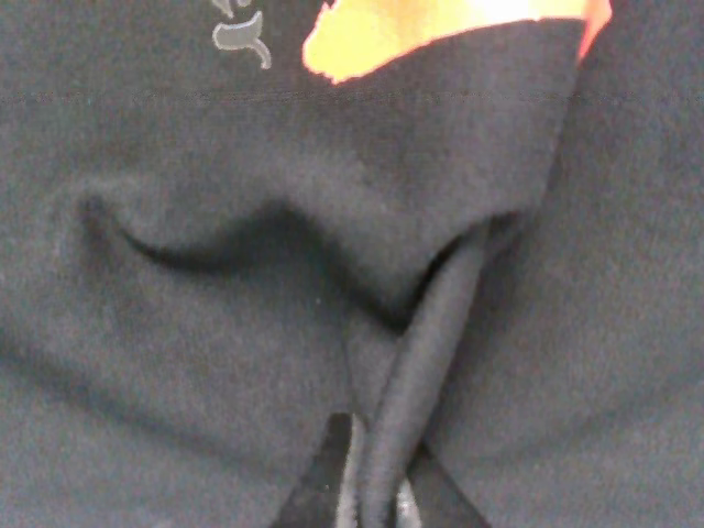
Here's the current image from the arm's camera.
what is distance between the point at (462, 200) and the point at (220, 353)
1: 17 centimeters 2: 10 centimeters 3: 6 centimeters 4: 30 centimeters
3
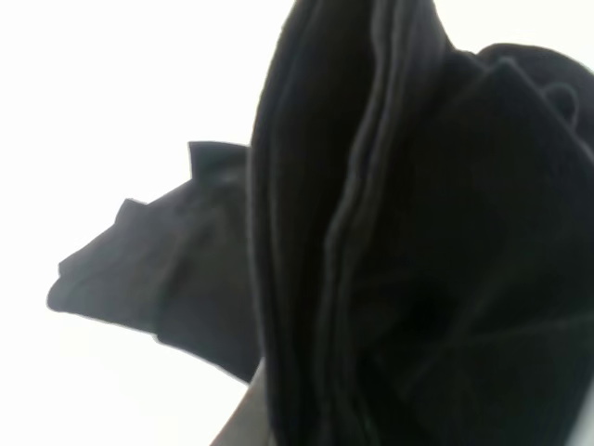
what is distance between the point at (127, 354) and the point at (46, 32)
1: 91 centimeters 2: 28 centimeters 3: 51 centimeters
2
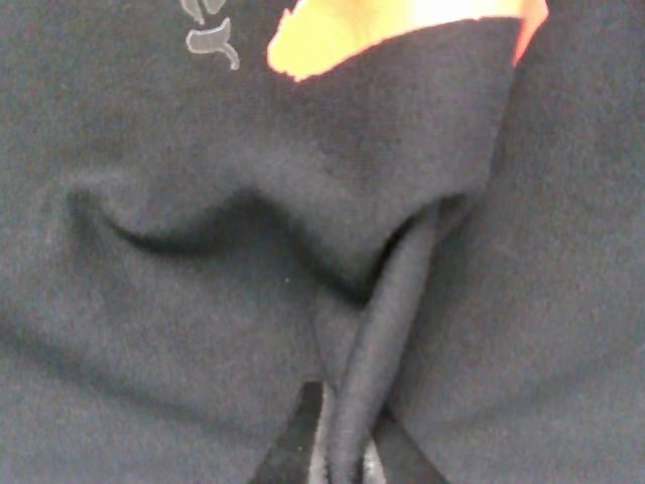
what is distance between the point at (232, 431) and the point at (198, 91)
1: 41 centimeters 2: 7 centimeters 3: 23 centimeters 4: 13 centimeters
2
